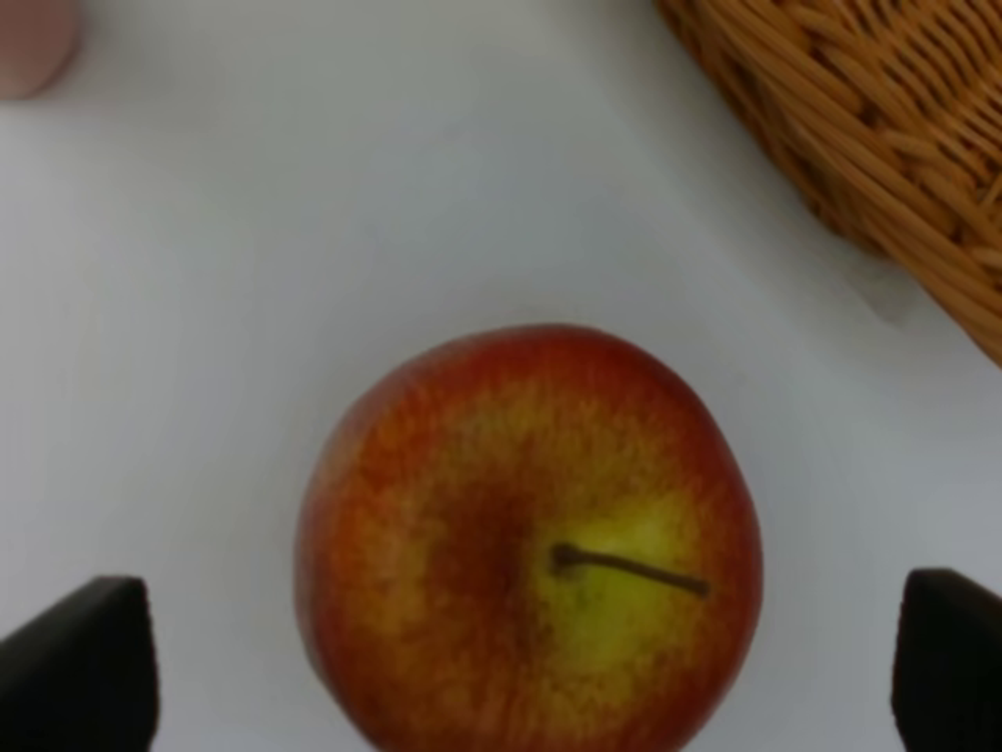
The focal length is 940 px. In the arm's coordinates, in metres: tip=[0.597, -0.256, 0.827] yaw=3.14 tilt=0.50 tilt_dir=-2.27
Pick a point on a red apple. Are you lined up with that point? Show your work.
Red apple: at (523, 549)
Going straight down, the gripper lands at: (492, 593)
Gap right in the picture ≈ 0.006 m
Gap up in the picture ≈ 0.006 m
Picture right, in the arm's axes = (cos(yaw), sin(yaw)) = (cos(3.14), sin(3.14)) = (-1.000, 0.002)
Picture up, in the arm's axes = (-sin(yaw), cos(yaw)) = (-0.002, -1.000)
Move = gap right × picture right + gap up × picture up = 0.006 × (-1.000, 0.002) + 0.006 × (-0.002, -1.000) = (-0.006, -0.006) m
Goal = tip + move = (0.597, -0.256) + (-0.006, -0.006) = (0.591, -0.262) m
Length of the move = √((-0.006)² + (-0.006)²) = 0.008 m
Lined up (within 0.02 m)? 0.008 < 0.02, so yes
